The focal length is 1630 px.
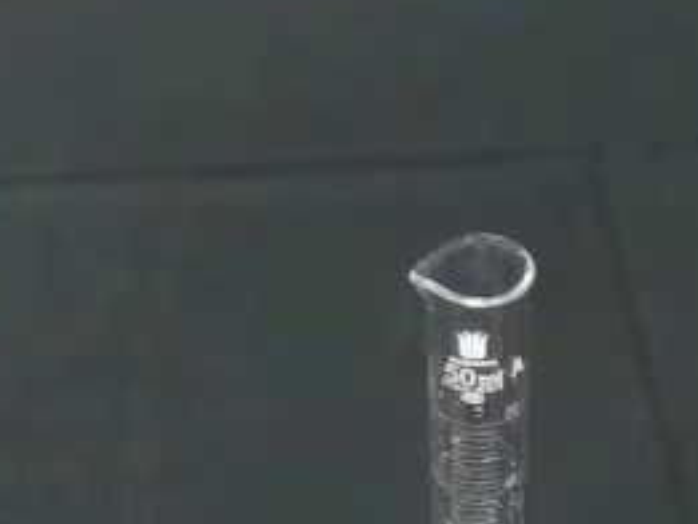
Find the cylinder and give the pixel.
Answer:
(477, 522)

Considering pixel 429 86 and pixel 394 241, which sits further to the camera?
pixel 429 86

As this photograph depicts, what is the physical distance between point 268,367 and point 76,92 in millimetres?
224

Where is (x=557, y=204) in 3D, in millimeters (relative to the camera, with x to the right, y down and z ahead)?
(94, -26, 730)

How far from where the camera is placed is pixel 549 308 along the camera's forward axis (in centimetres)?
67.9

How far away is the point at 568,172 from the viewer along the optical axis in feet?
2.456

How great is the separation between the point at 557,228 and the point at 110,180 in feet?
0.678

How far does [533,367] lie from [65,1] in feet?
1.205

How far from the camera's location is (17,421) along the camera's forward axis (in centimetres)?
64.5

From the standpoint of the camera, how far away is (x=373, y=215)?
0.730m

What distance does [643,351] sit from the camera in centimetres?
65.6

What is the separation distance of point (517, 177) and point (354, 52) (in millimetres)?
131

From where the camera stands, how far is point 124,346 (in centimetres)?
67.4

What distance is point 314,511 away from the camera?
1.973 feet

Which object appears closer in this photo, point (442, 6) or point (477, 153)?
point (477, 153)

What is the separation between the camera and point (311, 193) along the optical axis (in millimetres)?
745

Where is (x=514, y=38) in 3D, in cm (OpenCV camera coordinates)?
(8.5, -11.5, 83.5)

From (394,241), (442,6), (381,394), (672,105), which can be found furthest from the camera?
(442,6)
